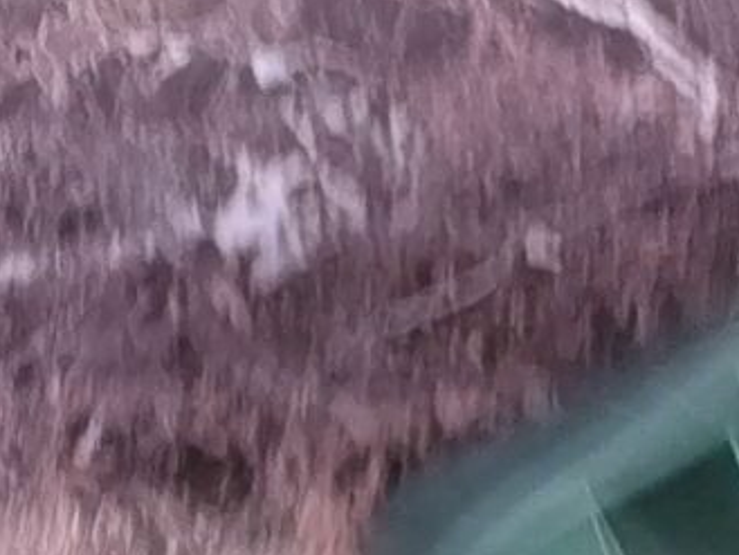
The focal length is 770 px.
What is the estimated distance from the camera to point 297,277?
6.61 inches

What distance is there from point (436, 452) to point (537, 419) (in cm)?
2.5

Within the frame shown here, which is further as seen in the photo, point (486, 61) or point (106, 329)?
point (486, 61)

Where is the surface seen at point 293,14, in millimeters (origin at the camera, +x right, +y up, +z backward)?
(-19, 63, -177)

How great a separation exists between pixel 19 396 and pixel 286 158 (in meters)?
0.080

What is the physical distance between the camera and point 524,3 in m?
0.187

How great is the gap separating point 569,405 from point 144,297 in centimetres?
9.9

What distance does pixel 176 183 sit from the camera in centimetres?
16.7

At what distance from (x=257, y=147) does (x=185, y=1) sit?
4.1 centimetres

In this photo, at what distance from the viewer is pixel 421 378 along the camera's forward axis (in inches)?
6.66

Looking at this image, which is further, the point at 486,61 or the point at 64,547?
the point at 486,61

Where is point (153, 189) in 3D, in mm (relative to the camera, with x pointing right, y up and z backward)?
(-48, 19, -166)

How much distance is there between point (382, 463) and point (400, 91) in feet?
0.281

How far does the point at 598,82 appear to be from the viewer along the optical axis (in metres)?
0.187

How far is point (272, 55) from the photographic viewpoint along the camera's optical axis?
0.572 feet

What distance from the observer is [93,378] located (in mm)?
158

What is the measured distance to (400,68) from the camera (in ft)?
0.587

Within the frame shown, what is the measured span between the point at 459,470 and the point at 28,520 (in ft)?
0.314

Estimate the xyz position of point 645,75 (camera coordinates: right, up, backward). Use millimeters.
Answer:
(73, 53, -190)

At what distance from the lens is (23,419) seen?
6.07 inches
